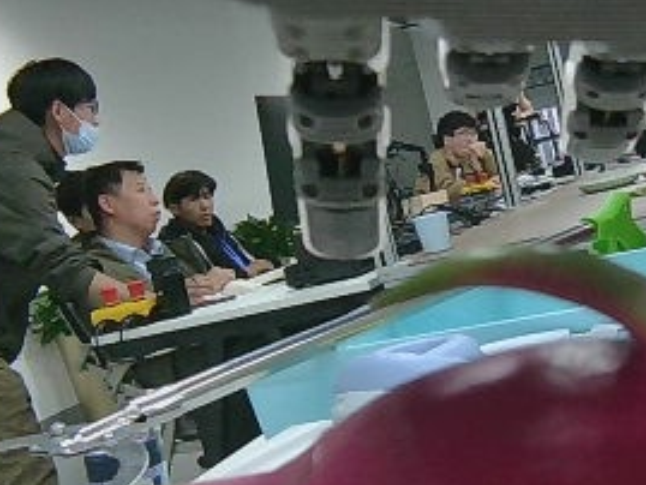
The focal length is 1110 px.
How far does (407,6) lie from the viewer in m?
0.099

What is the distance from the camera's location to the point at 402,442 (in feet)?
0.472

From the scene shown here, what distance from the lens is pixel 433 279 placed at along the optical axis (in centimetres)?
17.3

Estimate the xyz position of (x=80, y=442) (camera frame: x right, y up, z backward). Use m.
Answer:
(-0.122, -0.103, -0.588)

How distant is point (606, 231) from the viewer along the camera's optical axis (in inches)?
41.36

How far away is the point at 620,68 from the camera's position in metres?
0.196

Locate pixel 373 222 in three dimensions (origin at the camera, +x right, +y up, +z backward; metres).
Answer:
(0.009, 0.004, -0.198)

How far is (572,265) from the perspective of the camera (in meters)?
0.152

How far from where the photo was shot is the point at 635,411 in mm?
132

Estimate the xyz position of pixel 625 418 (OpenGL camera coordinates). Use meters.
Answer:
(0.037, -0.022, -0.132)

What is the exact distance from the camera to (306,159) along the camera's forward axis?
0.193m

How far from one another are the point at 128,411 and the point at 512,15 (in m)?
0.543

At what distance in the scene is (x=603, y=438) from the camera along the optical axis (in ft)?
0.426
